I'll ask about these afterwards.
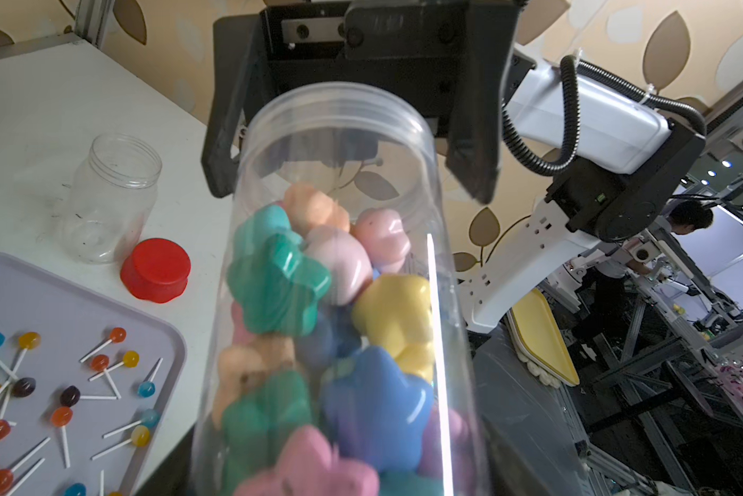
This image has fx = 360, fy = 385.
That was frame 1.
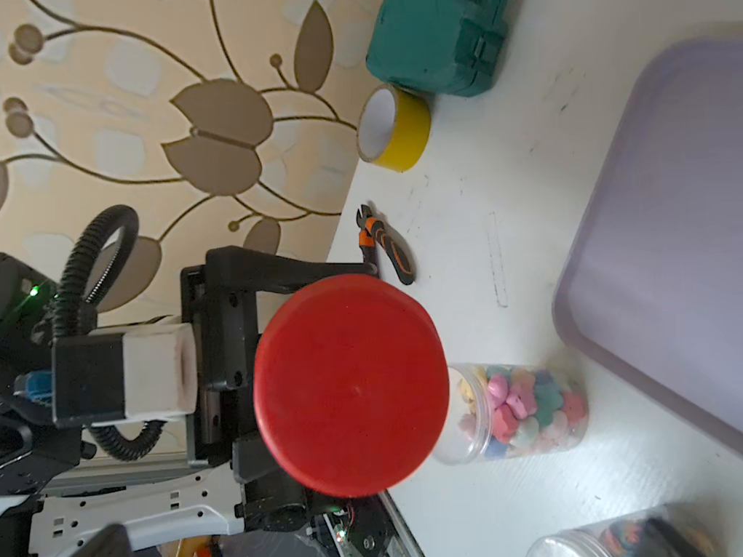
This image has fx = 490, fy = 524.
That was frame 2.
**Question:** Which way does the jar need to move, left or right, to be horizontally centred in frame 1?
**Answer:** right

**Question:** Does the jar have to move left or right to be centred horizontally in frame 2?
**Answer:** left

